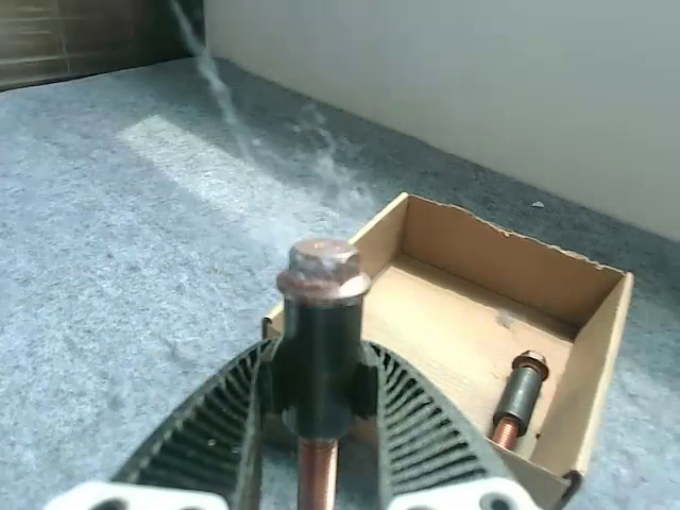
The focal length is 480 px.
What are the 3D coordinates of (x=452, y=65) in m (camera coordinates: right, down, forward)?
(0.099, -0.187, 0.473)

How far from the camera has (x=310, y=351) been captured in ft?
0.351

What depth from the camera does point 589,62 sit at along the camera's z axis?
0.394 metres

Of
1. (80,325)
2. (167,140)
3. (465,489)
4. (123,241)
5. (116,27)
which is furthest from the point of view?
(116,27)

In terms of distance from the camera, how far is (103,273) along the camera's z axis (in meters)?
0.320

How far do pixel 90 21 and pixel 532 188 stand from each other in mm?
574

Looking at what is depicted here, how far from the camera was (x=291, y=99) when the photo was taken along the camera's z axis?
1.988 ft

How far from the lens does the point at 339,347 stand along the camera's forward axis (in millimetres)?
108

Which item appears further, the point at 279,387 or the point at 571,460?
the point at 571,460

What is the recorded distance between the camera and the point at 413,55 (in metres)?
0.496

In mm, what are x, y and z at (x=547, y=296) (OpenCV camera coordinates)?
(128, 27, 313)

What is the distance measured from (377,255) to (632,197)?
0.248m

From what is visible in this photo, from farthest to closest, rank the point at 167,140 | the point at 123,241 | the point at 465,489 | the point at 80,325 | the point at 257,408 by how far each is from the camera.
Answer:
the point at 167,140 > the point at 123,241 > the point at 80,325 > the point at 257,408 > the point at 465,489

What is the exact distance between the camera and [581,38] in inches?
15.37

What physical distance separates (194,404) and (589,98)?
1.377ft

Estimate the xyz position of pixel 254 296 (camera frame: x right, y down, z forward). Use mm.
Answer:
(-64, 27, 313)

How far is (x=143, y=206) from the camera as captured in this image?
1.269 ft

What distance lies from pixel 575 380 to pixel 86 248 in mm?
323

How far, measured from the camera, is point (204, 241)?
35.6 centimetres

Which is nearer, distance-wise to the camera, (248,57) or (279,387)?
(279,387)

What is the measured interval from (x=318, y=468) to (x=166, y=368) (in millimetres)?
170

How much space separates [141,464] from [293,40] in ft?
1.966

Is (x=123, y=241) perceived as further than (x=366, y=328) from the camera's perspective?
Yes
